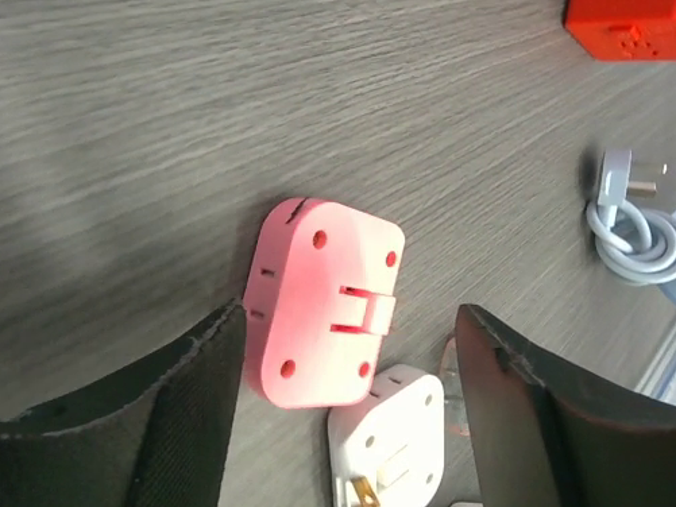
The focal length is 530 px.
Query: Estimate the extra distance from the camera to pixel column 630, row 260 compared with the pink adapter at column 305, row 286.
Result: 18.1 cm.
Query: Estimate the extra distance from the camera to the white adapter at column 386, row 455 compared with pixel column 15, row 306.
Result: 8.2 cm.
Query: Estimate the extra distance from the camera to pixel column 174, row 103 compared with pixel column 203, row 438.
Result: 3.2 cm.
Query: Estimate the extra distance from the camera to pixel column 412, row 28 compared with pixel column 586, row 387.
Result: 11.3 cm.
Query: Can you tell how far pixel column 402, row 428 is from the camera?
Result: 20.9 cm.
